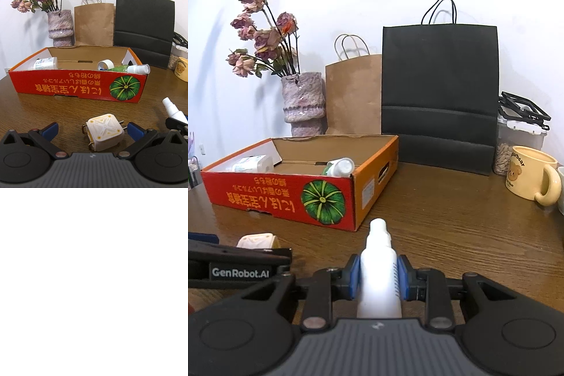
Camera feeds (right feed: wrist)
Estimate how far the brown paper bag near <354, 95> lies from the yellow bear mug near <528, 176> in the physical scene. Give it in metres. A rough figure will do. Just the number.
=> 0.45
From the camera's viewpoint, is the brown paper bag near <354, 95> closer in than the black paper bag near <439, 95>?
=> no
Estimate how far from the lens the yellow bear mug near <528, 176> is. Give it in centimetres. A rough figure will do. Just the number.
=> 30
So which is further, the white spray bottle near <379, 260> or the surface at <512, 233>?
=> surface at <512, 233>
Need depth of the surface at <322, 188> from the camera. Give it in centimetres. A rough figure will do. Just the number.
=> 23
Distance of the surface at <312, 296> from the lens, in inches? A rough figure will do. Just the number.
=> 3
